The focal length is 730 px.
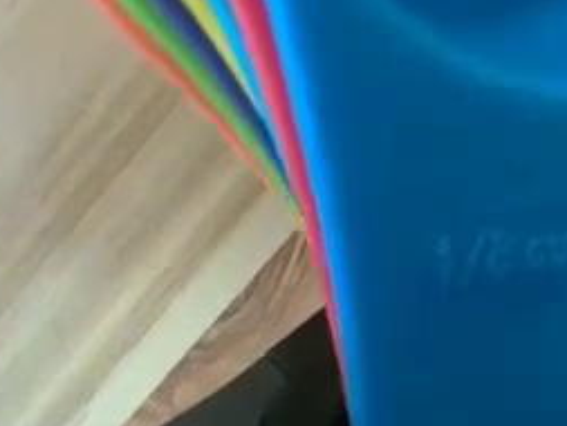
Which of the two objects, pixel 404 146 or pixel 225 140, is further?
pixel 225 140

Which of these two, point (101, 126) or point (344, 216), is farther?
point (101, 126)

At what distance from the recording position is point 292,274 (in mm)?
138

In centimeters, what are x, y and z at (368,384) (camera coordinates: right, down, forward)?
(0.8, 1.5, 6.6)

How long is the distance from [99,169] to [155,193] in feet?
0.03

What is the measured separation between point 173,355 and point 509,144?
0.325 feet

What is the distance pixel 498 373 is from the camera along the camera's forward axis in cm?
6.6

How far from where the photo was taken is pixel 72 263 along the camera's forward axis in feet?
0.46

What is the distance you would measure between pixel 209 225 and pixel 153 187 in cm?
1.2

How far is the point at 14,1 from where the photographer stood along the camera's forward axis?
0.13m

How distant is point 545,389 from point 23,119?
0.325 ft

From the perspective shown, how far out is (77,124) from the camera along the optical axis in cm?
13.2

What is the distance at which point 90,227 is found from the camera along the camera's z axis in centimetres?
13.7

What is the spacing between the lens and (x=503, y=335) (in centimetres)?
6.4

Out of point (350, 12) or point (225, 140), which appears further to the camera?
point (225, 140)

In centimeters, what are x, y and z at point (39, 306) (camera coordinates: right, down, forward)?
(-4.2, 1.6, 14.1)

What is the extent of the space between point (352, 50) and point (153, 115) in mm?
81

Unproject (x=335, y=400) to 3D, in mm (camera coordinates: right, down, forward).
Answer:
(5, 17, 68)

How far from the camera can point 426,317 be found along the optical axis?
63 millimetres

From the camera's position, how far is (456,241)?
6.1 centimetres
